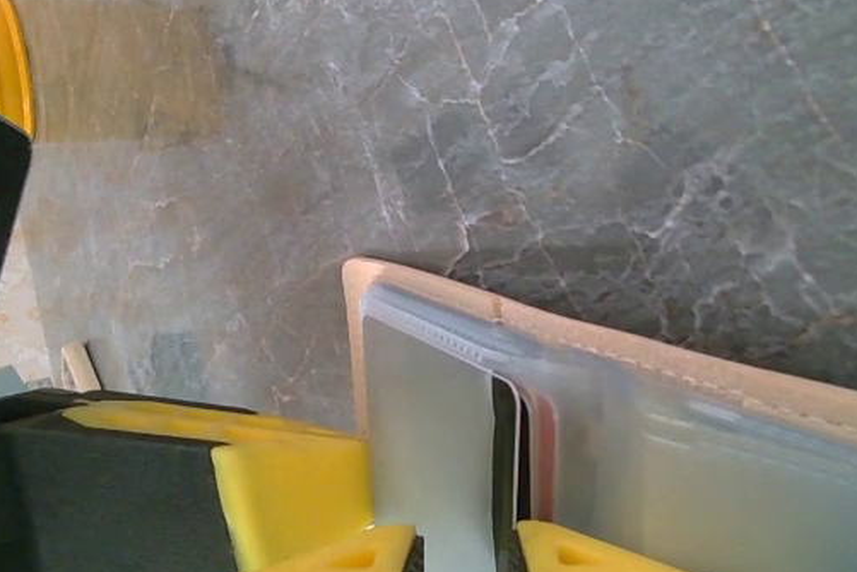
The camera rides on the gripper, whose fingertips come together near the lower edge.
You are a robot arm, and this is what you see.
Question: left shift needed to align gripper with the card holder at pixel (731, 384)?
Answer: No

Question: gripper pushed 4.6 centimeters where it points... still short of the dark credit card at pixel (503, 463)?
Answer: No

